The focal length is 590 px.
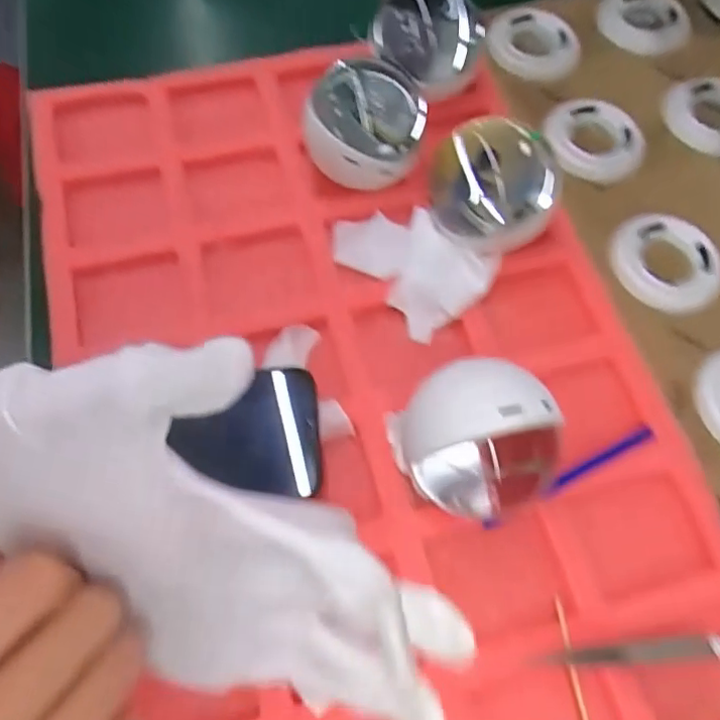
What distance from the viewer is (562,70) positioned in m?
0.490

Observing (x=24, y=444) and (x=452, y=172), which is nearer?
(x=24, y=444)

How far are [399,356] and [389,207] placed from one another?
11.1 centimetres

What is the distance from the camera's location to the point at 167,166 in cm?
40.4

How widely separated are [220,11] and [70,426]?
1.928 feet

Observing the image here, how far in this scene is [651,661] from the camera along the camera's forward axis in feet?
0.905

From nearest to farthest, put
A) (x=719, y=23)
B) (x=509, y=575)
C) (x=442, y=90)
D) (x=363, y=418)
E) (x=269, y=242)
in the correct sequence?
(x=509, y=575), (x=363, y=418), (x=269, y=242), (x=442, y=90), (x=719, y=23)

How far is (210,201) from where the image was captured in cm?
39.0

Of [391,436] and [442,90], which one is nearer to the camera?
[391,436]

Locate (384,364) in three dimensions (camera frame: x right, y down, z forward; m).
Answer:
(0.014, 0.003, 0.344)

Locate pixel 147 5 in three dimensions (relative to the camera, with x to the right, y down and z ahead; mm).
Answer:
(-253, -422, 699)

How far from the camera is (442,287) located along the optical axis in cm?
35.2

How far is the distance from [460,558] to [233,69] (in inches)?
14.57

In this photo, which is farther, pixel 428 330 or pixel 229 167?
pixel 229 167

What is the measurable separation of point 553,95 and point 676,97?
9.3cm

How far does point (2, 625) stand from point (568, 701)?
0.236m

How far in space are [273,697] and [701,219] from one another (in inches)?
16.68

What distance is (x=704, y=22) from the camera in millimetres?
485

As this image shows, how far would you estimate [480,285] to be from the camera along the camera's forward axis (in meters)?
0.348

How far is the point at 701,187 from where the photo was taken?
17.26 inches

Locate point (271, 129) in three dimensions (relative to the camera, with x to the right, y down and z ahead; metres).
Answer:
(-0.062, -0.161, 0.411)

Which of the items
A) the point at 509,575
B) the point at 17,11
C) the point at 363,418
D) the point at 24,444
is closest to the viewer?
the point at 24,444

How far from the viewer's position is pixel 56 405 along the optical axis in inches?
6.50
